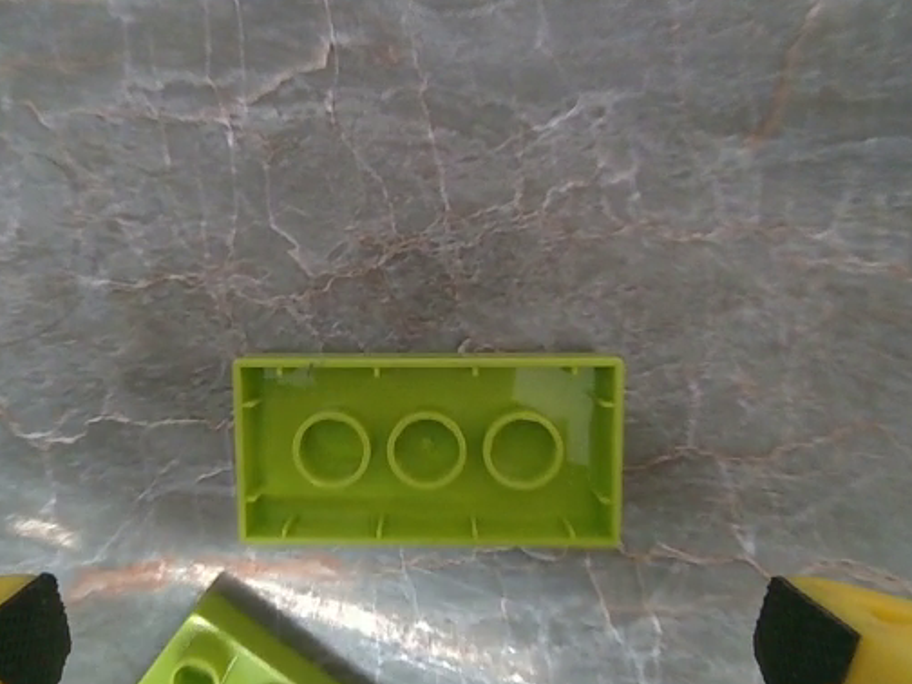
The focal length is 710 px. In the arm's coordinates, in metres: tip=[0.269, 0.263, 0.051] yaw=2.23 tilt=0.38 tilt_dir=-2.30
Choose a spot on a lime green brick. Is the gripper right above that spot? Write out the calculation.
Lime green brick: at (429, 449)
Where the gripper would land: (420, 540)
Gap right in the image ≈ 0.001 m
Gap up in the image ≈ 0.014 m
Image right, in the arm's axes = (cos(yaw), sin(yaw)) = (cos(2.23), sin(2.23)) = (-0.612, 0.790)
Image up, in the arm's axes = (-sin(yaw), cos(yaw)) = (-0.790, -0.612)
Move = gap right · image right + gap up · image up = 0.001 · (-0.612, 0.790) + 0.014 · (-0.790, -0.612) = (-0.012, -0.008) m
Goal = tip + move = (0.269, 0.263) + (-0.012, -0.008) = (0.257, 0.255) m
Length of the move = √((-0.012)² + (-0.008)²) = 0.014 m
Lined up (within 0.02 m)? 0.014 < 0.02, so yes
